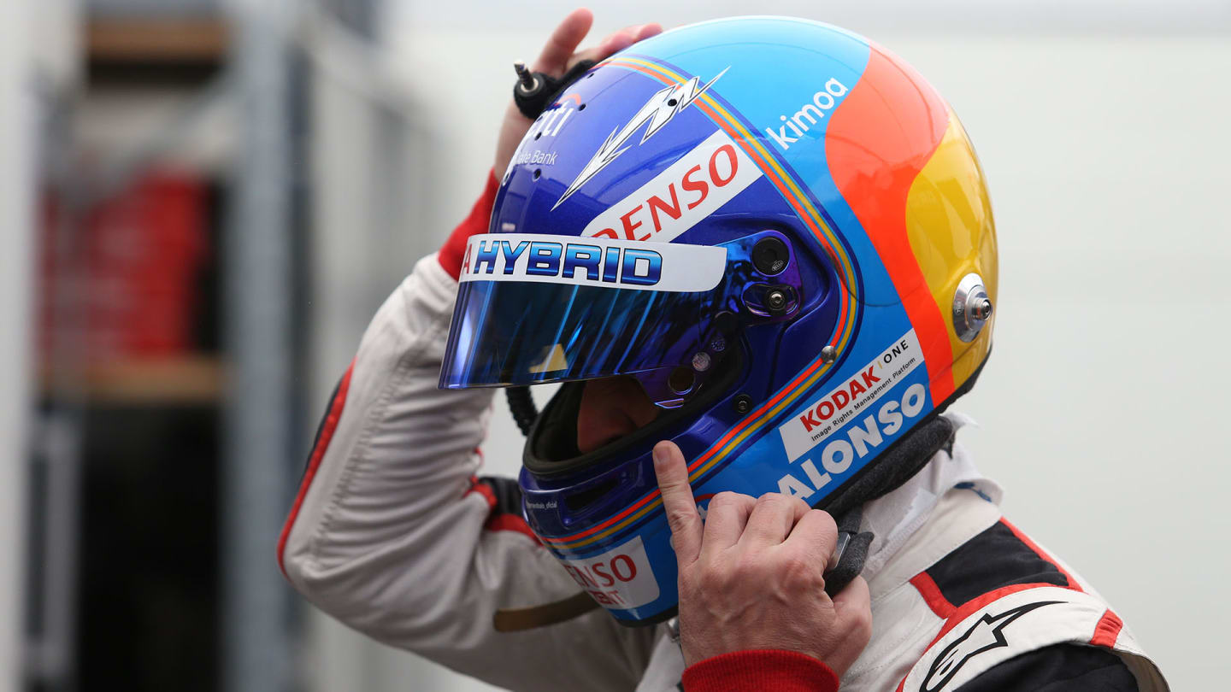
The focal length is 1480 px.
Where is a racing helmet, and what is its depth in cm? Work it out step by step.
Pixel: (727, 278)
Edges: (525, 515), (914, 72)
Apparent size = √((914 − 525)² + (515 − 72)²) = 590 px
Actual size ≈ 32.6 cm
Depth = focal length × actual size ÷ apparent size = 1480 × 32.6 ÷ 590 = 81.8 cm
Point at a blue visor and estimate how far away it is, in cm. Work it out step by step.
Pixel: (591, 306)
Edges: (450, 328), (795, 278)
Apparent size = √((795 − 450)² + (328 − 278)²) = 349 px
Actual size ≈ 18.9 cm
Depth = focal length × actual size ÷ apparent size = 1480 × 18.9 ÷ 349 = 80.1 cm
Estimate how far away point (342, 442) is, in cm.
97.6
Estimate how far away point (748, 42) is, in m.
0.87
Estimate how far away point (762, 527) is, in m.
0.77
